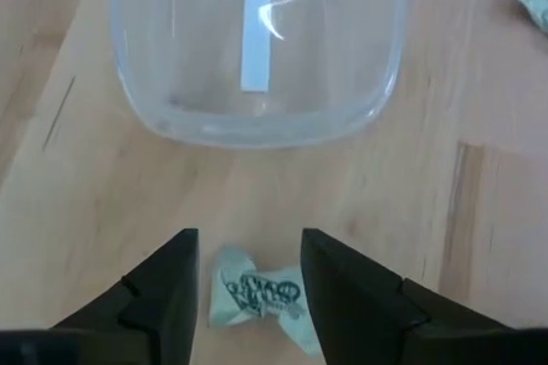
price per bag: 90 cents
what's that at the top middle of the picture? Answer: it's a clear plastic container with rounded corners.
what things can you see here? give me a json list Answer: ["clear plastic container", "pale green wrapped item with dark print", "partly visible pale green item", "black gripper fingers", "wooden table"]
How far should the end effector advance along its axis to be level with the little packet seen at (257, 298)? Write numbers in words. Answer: Two centimetres.
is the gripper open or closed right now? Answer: the gripper is open, with a gap between its two fingers.
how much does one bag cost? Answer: 90 cents
